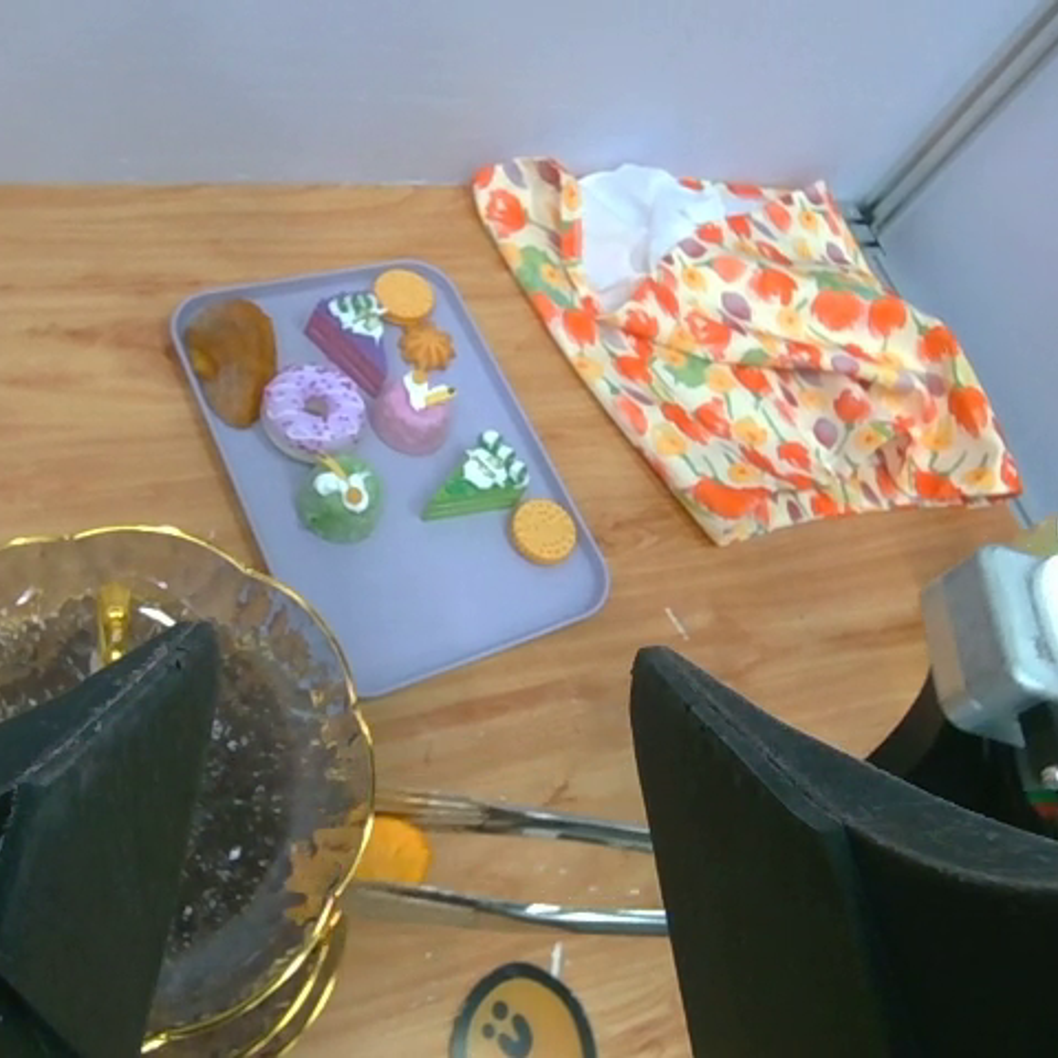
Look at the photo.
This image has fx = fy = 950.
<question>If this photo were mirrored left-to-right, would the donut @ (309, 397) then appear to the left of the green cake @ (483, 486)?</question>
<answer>No</answer>
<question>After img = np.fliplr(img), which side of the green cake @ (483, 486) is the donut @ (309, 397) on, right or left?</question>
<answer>Right</answer>
